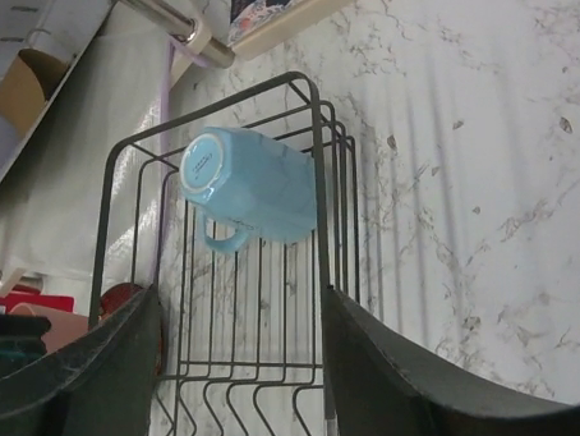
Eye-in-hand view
- How far is the light blue mug in front of your fingers, counting only the direction they point?
- approx. 18.3 centimetres
- From the jaws, how far left or right is the light blue mug?
- 0.6 centimetres right
